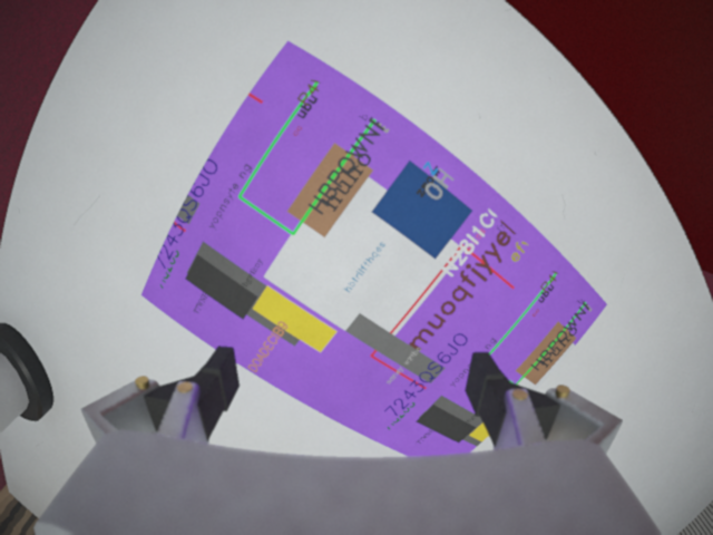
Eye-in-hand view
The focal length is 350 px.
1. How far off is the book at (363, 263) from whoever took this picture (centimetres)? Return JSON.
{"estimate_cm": 14.5}
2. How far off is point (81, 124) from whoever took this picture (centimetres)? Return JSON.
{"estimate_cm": 14.2}
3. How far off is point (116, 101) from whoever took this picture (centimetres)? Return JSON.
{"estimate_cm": 14.0}
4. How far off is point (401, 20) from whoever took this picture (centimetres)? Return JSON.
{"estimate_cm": 13.2}
